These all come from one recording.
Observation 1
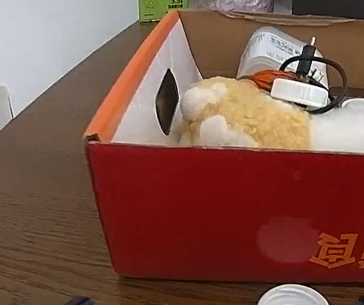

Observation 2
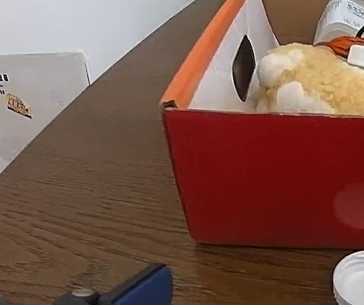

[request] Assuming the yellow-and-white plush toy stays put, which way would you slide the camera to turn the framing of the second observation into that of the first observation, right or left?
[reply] right
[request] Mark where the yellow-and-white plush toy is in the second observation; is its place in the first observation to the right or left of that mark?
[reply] left
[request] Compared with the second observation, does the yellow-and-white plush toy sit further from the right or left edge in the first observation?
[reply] right
